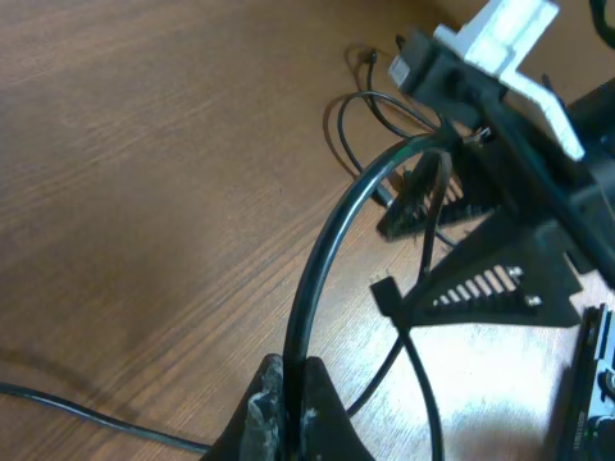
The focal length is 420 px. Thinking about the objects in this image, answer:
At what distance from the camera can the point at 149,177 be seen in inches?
14.18

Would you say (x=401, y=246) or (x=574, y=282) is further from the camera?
(x=401, y=246)

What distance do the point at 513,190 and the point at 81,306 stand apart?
0.282 meters

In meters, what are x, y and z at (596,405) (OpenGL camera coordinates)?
(0.303, -0.183, -0.436)

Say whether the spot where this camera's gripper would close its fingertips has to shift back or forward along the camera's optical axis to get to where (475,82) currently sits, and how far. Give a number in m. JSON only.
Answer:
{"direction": "forward", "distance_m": 0.074}

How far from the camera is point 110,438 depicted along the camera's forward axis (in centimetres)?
26.4

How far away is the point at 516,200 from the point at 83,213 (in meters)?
0.301

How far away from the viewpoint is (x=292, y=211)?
41.1cm

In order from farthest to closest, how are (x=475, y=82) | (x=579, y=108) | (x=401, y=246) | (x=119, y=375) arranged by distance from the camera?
(x=401, y=246)
(x=119, y=375)
(x=579, y=108)
(x=475, y=82)

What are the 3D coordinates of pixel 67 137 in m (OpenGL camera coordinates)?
(-0.202, 0.078, -0.344)

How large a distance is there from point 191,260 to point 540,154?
0.261 metres

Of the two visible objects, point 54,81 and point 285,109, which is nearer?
point 54,81

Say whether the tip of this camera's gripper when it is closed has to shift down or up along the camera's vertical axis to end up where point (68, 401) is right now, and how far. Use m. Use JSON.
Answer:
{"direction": "down", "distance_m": 0.076}

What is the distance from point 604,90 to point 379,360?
269mm

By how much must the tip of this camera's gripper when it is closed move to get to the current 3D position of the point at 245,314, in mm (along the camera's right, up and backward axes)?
(-49, -35, -247)

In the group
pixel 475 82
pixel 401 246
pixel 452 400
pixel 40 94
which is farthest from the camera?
pixel 401 246

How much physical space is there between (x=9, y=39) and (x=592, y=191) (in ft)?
1.487

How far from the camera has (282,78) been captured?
19.51 inches

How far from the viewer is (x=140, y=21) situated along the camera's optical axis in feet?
1.440

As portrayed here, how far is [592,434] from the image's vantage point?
1.353 feet

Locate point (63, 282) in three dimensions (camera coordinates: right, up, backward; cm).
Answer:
(-17.5, -3.7, -29.3)

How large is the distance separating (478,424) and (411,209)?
25.3cm

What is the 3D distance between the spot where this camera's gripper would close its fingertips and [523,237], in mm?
119

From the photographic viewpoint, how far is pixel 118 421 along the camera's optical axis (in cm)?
26.9

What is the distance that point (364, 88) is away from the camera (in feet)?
1.828

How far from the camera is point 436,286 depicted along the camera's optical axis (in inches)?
7.69

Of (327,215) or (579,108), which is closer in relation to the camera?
(579,108)
